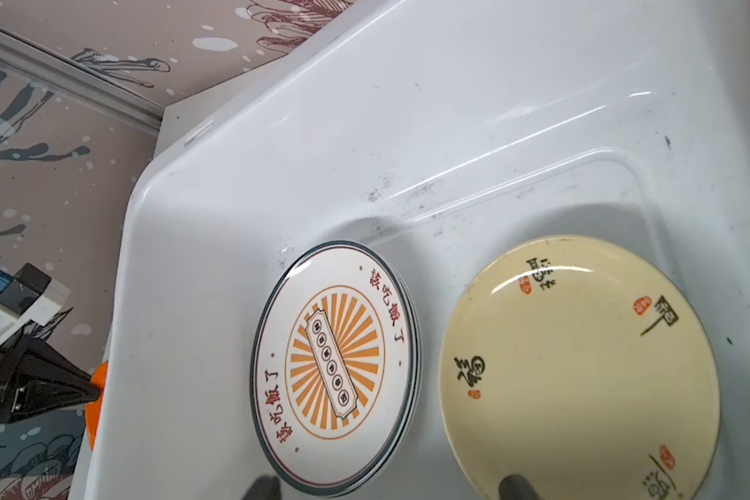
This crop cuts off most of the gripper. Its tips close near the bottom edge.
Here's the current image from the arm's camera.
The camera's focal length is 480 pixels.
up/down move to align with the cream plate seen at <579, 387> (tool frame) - 11.1 cm down
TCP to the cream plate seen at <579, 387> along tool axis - 14.0 cm
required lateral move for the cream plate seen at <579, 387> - Right
